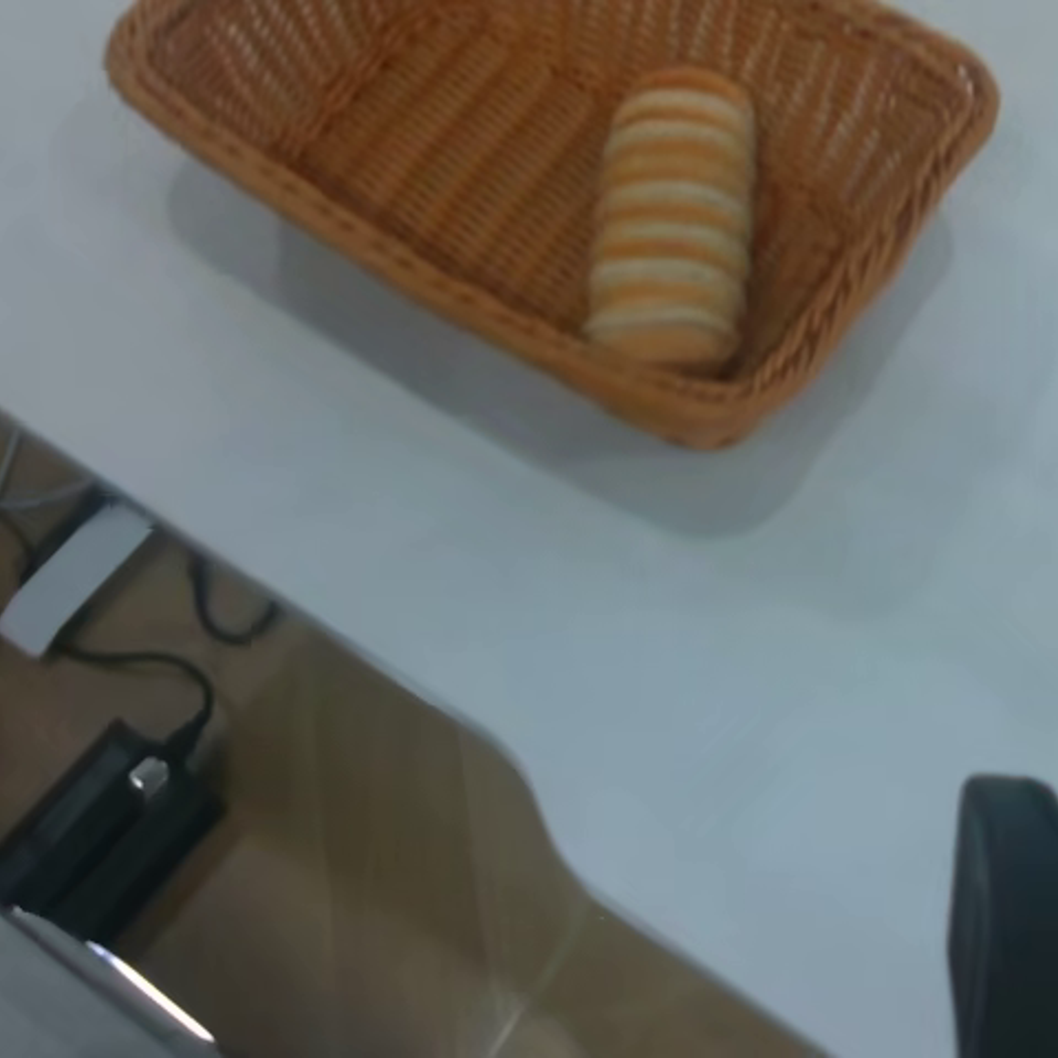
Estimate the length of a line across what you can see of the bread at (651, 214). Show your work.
Physical span ≈ 5.9 cm
Endpoints: (598, 209), (749, 225)
Apparent span = √((749 - 598)² + (225 - 209)²) = 152 px
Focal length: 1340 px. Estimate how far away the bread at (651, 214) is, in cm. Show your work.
Depth = focal length × physical span / apparent span = 1340 × 5.9 / 152 = 52.0 cm
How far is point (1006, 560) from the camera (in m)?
0.51
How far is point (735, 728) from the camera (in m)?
0.48
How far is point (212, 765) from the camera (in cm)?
136.2
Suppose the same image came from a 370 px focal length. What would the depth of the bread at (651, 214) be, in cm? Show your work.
Depth = focal length × physical span / apparent span = 370 × 5.9 / 152 = 14.4 cm
